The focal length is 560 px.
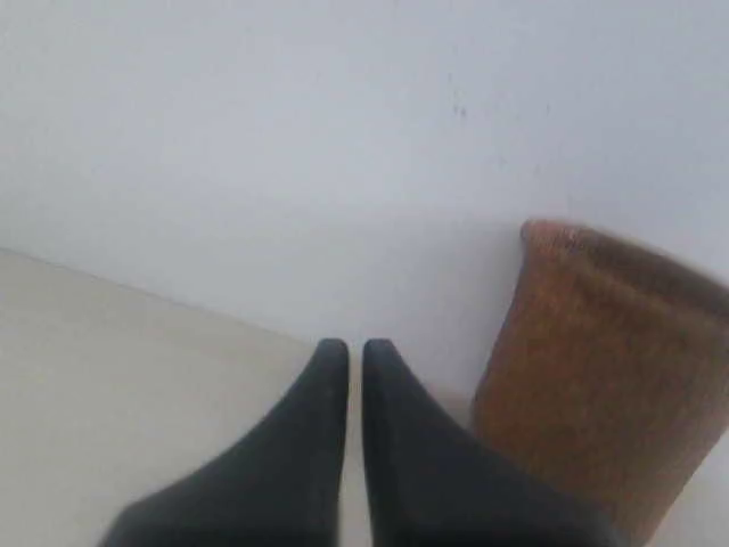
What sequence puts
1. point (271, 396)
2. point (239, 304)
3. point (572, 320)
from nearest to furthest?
1. point (572, 320)
2. point (271, 396)
3. point (239, 304)

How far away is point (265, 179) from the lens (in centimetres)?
65.3

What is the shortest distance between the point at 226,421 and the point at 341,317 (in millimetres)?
220

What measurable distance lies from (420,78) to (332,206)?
174mm

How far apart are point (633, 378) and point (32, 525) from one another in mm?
436

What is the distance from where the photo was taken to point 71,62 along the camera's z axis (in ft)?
2.089

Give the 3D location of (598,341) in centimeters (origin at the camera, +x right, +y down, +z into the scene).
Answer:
(19.2, 7.5, 45.8)

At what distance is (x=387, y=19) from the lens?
1.964ft

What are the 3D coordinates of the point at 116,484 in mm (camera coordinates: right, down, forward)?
(-172, 166, 398)

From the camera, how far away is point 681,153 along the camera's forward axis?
617 mm

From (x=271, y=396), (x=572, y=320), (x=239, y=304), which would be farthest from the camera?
(x=239, y=304)

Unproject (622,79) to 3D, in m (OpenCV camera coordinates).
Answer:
(0.275, -0.179, 0.600)

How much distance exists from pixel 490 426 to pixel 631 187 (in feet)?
1.016

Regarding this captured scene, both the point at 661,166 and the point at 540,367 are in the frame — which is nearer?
the point at 540,367

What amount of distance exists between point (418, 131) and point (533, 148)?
12.9cm

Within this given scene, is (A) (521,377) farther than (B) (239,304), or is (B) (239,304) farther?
(B) (239,304)

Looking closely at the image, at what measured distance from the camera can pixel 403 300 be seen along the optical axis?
0.678 m

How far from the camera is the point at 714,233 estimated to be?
2.094ft

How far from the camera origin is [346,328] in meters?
0.693

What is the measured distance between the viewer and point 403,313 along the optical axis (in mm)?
682

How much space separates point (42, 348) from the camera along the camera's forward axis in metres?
0.522

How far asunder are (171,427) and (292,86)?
372mm
